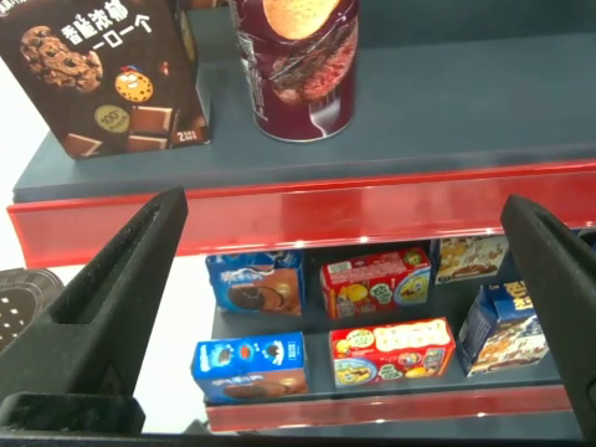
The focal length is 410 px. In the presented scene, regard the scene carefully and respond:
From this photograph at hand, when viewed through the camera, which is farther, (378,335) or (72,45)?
(378,335)

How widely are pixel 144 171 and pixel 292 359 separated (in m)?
0.327

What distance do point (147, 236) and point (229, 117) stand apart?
188 mm

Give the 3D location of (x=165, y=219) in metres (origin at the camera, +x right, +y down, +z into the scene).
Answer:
(-0.035, -0.001, 0.110)

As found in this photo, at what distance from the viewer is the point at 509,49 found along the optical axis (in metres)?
0.303

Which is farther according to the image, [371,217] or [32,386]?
[371,217]

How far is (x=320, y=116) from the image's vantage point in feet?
0.791

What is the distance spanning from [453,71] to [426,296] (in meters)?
0.405

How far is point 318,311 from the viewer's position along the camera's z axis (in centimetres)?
64.0

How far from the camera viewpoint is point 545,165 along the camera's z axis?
228 mm

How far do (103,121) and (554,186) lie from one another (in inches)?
10.38

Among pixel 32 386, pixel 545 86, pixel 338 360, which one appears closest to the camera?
pixel 32 386

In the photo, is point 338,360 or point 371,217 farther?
point 338,360

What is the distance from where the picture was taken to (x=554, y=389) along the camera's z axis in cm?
53.0

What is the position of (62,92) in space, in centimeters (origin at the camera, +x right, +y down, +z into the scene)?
(-12.6, -7.0, 22.3)

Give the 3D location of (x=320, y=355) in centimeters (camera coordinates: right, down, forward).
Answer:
(3.4, 18.8, 57.8)

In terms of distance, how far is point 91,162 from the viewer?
0.256 m

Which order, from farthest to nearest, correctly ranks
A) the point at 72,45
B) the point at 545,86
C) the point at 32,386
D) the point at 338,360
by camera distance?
the point at 338,360
the point at 545,86
the point at 72,45
the point at 32,386

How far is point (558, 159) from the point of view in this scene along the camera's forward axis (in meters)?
0.230

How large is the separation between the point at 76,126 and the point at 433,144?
0.210 meters

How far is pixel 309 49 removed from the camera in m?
0.209

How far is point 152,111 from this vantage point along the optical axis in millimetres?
237

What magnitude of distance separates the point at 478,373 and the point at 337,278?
0.761 ft
